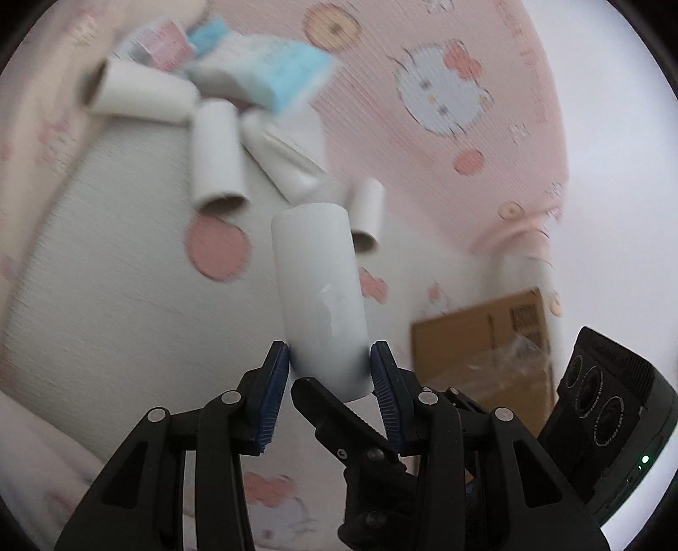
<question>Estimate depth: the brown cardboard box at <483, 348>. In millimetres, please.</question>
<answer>281 mm.</answer>
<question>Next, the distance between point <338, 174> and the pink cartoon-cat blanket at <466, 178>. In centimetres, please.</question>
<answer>29.8 cm.</answer>
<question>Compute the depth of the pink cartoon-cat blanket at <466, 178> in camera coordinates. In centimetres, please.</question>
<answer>45.4 cm.</answer>
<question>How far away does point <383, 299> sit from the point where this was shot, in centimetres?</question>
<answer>32.8 cm.</answer>
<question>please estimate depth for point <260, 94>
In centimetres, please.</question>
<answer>18.4 cm.</answer>
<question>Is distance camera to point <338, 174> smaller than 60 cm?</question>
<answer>Yes.</answer>
